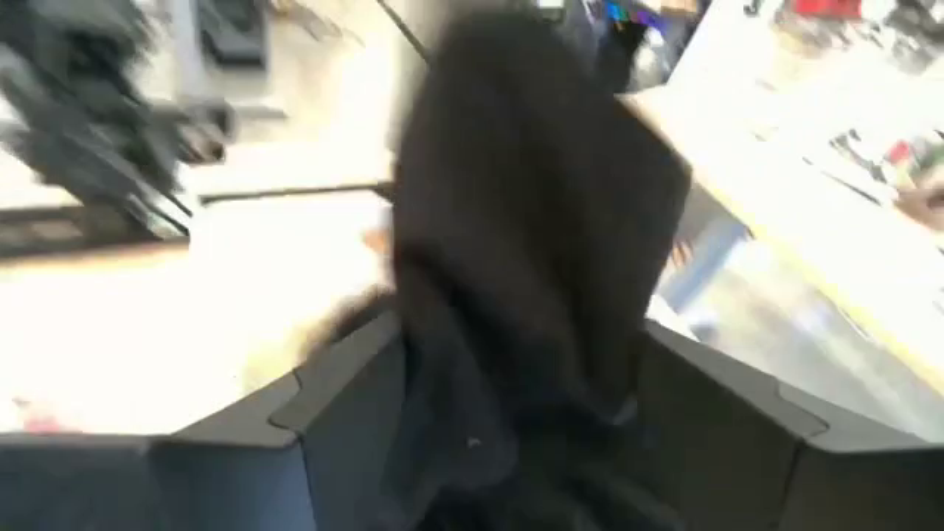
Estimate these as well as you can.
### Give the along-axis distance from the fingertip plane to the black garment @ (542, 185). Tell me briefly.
0.6 cm in the pointing direction.

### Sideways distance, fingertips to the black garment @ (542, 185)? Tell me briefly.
Roughly 0.4 cm right.

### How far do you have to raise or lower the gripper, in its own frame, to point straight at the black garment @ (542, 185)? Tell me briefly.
Shift 3.6 cm up to line up.

